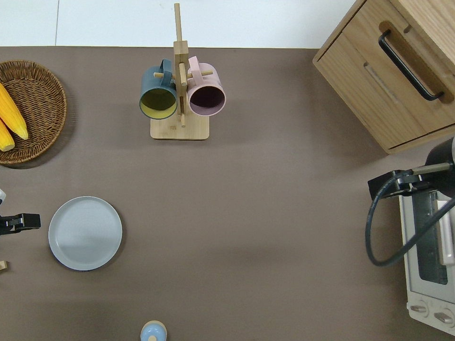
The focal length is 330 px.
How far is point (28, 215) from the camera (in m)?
0.65
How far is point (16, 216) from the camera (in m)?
0.66
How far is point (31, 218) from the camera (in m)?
0.65
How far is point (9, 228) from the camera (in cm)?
62.8
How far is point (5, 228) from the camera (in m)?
0.62
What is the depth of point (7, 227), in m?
0.62
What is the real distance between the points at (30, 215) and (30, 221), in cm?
1.3
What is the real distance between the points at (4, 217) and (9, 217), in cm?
0.9
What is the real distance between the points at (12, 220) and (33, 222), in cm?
4.1
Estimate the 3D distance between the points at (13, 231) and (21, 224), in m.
0.04
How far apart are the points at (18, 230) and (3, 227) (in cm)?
4.8
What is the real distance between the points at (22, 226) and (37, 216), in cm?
5.2
